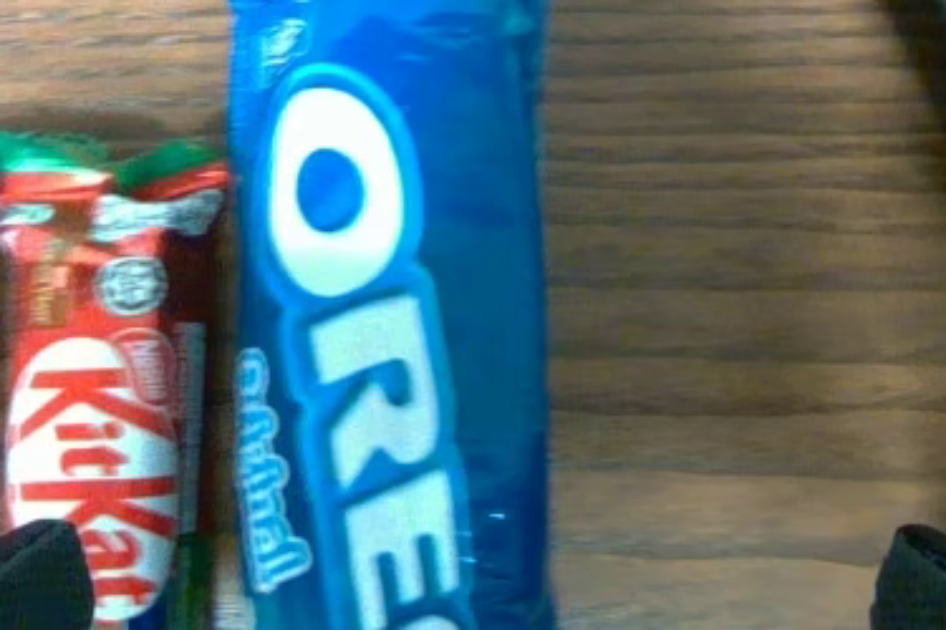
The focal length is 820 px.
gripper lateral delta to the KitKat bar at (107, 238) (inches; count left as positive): 2.2
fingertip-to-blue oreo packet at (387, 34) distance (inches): 2.8
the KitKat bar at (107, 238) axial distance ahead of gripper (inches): 1.7
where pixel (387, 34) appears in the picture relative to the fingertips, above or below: above
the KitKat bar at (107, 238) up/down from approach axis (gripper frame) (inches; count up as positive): 0.9
